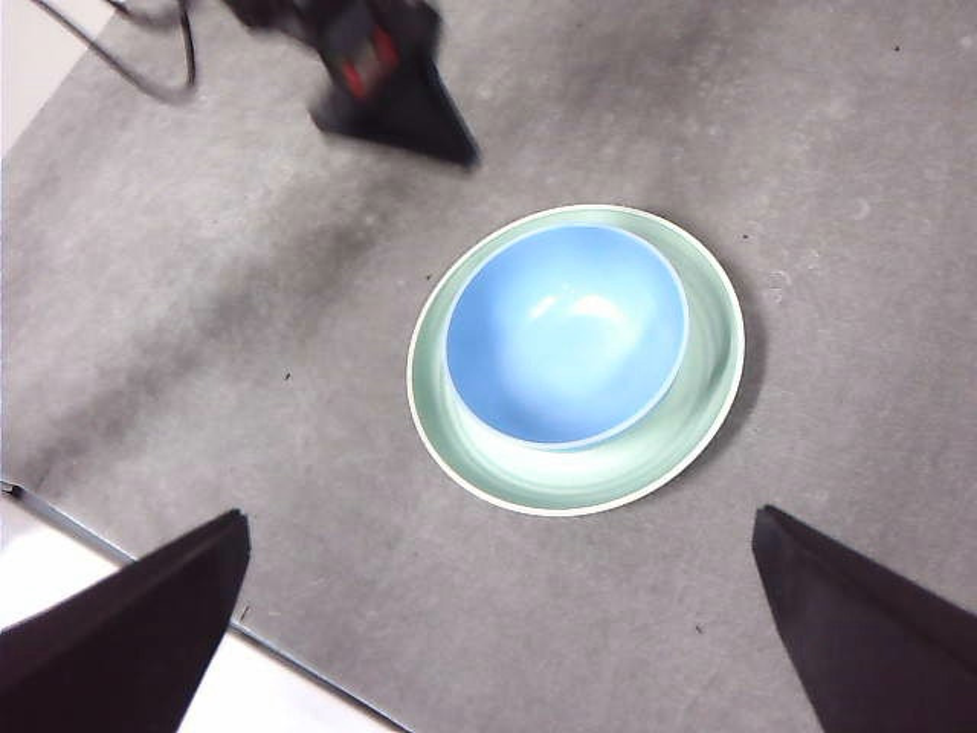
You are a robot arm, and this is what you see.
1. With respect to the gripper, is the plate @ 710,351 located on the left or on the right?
Right
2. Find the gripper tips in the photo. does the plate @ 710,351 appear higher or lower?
Higher
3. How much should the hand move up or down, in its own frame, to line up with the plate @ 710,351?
Down: 6.5 centimetres
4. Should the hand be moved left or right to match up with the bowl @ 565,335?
Right
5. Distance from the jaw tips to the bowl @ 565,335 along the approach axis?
About 30.6 centimetres
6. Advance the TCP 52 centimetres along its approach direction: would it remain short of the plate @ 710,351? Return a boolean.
False
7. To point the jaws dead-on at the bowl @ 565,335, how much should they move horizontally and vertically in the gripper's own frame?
Right: 4.1 centimetres, down: 6.7 centimetres
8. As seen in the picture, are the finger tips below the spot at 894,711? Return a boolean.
False
